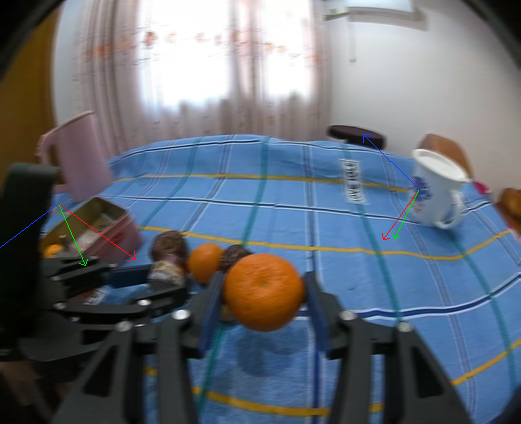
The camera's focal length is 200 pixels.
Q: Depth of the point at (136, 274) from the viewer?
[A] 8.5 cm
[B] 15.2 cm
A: [B]
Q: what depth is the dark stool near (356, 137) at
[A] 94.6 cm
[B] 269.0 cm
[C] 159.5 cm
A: [C]
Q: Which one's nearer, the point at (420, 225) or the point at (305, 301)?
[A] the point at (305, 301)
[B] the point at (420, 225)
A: [A]
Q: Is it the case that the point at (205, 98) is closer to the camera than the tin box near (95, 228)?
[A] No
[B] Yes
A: [A]
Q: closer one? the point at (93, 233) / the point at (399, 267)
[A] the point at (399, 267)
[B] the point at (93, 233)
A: [A]
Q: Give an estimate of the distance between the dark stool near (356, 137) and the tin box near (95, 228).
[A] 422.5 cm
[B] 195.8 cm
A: [B]
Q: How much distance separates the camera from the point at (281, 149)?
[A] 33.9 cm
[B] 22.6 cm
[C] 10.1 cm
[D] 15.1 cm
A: [A]
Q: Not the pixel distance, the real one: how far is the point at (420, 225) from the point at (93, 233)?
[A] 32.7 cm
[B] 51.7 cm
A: [B]
